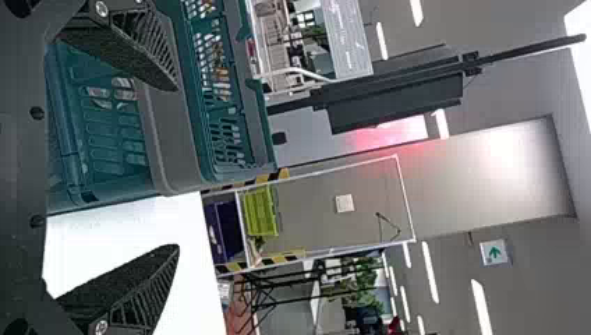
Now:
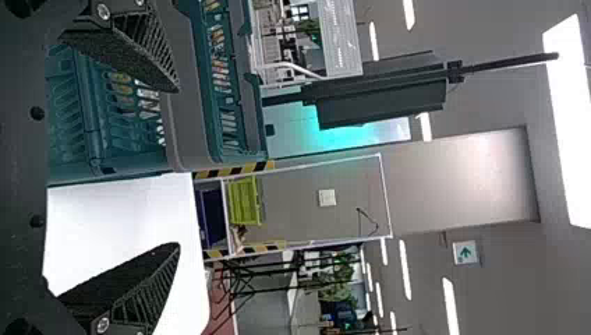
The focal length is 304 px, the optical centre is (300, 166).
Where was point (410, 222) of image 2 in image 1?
[433, 224]
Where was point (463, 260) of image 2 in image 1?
[492, 260]
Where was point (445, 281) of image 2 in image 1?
[474, 283]
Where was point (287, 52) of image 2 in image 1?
[296, 59]
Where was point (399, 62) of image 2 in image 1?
[410, 58]
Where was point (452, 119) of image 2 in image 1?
[470, 113]
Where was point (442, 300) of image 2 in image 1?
[472, 302]
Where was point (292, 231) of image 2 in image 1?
[310, 240]
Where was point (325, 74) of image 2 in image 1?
[334, 77]
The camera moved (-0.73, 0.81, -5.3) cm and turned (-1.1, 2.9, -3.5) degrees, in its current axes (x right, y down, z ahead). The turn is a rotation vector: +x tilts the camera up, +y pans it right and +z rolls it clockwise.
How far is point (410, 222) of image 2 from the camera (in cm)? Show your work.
Same point in image 1: (433, 224)
Lens distortion: small
Without the rotation = (433, 224) rotated by (1.1, -2.9, 3.5) degrees = (411, 224)
Disparity in y = 224 - 222 = 2 px, too small to triangulate
Estimated depth ~ 229.7 cm
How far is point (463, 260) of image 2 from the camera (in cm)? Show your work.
Same point in image 1: (492, 260)
Lens distortion: small
Without the rotation = (492, 260) rotated by (1.1, -2.9, 3.5) degrees = (464, 262)
Disparity in y = 262 - 260 = 2 px, too small to triangulate
Estimated depth ~ 318.3 cm
